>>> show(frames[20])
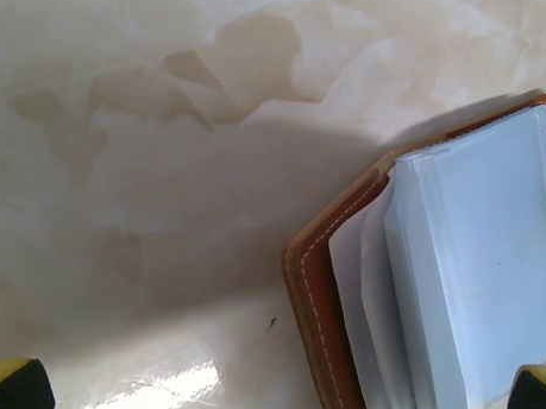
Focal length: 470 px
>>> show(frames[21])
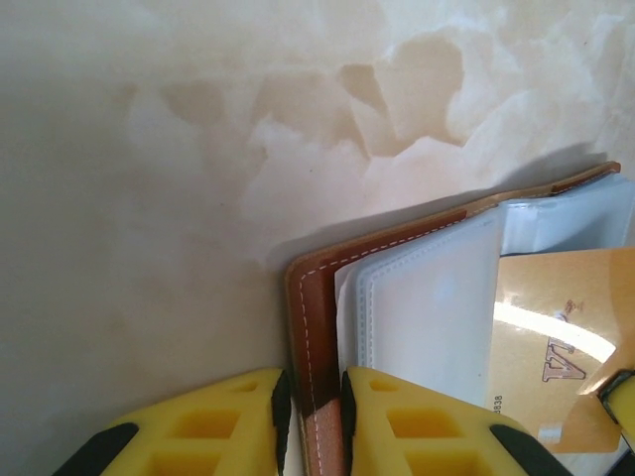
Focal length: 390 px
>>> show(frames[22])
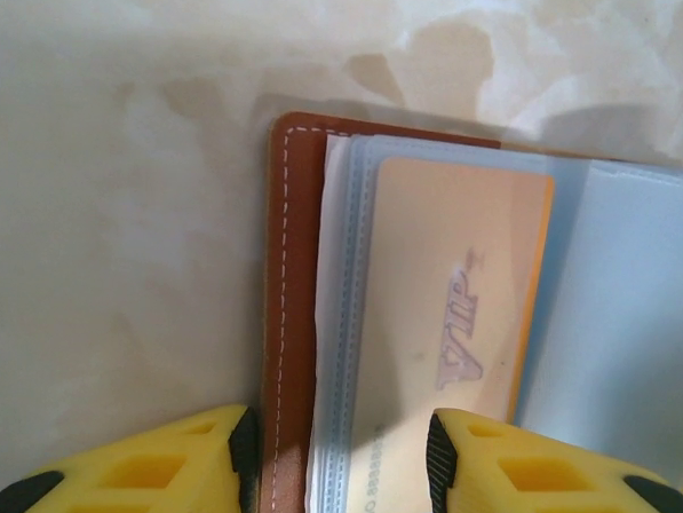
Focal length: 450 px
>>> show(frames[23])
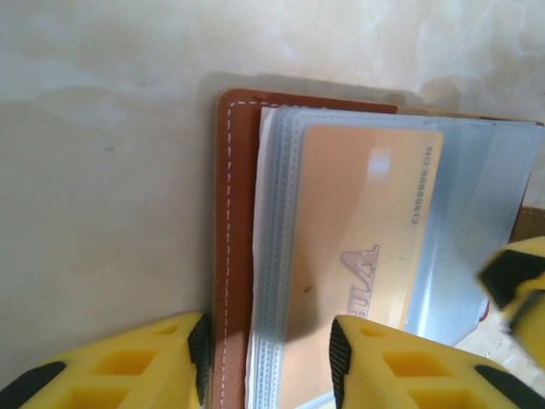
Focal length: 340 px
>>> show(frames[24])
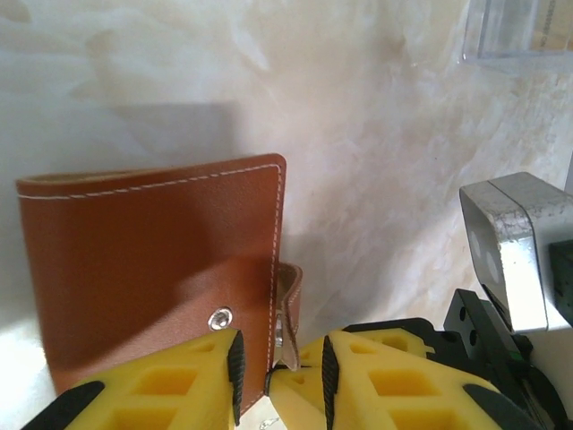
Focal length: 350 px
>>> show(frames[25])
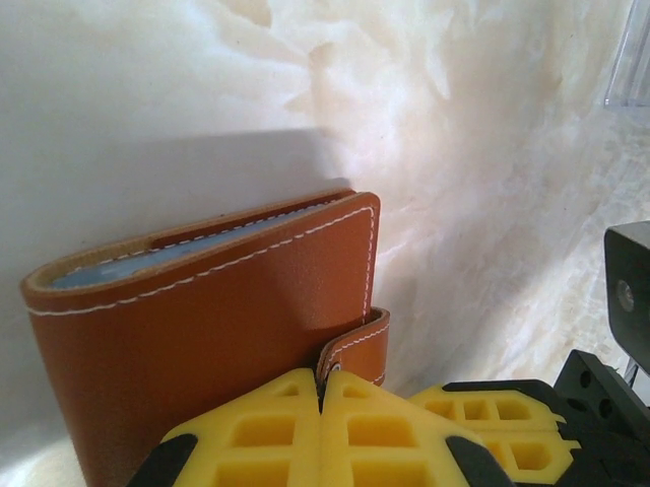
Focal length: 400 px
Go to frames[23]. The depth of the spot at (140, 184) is 7.4cm.
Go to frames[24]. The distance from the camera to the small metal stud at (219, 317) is 12.7cm.
